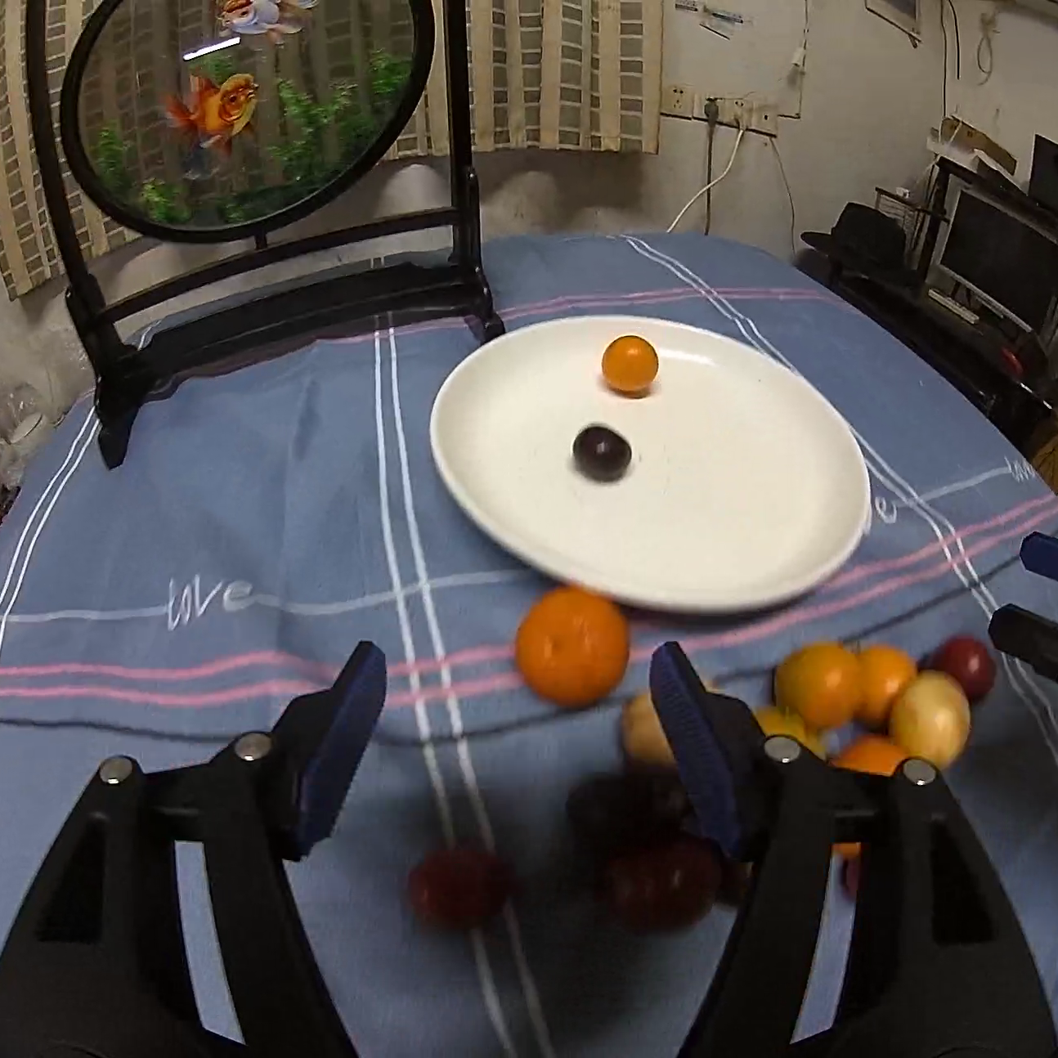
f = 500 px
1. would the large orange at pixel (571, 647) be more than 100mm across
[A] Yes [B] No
[B] No
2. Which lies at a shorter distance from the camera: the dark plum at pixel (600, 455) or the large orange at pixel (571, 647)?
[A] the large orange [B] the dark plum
[A] the large orange
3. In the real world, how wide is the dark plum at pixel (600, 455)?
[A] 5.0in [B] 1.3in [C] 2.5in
[B] 1.3in
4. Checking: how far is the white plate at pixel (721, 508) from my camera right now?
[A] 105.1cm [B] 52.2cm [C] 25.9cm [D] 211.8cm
[C] 25.9cm
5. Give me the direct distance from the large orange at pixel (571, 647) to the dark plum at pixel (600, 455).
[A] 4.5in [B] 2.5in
[A] 4.5in
